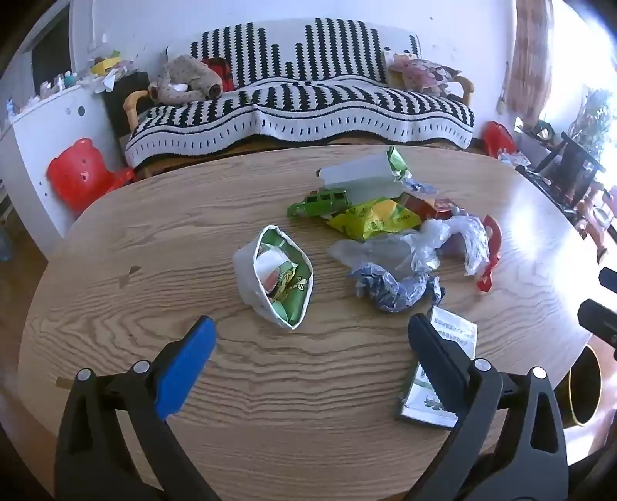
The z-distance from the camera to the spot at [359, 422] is 0.14 metres.
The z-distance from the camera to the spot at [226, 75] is 0.95 metres.
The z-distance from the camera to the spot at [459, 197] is 0.34 metres.
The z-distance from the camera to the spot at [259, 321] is 0.20 metres.
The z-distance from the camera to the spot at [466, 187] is 0.36 metres.
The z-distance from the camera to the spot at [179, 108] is 0.78 metres.
